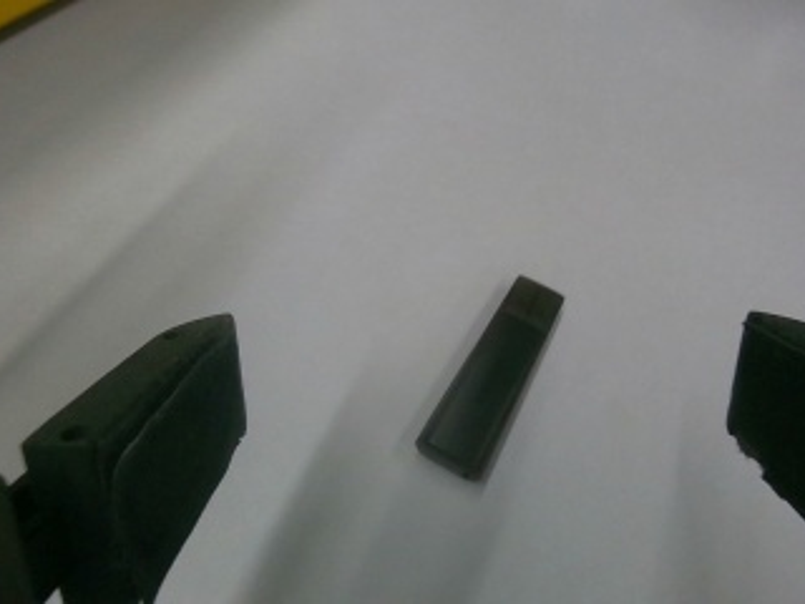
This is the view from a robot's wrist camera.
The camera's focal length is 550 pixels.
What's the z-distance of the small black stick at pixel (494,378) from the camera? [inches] About 5.9 in from the camera.
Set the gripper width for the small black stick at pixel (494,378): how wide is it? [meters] Roughly 0.018 m.
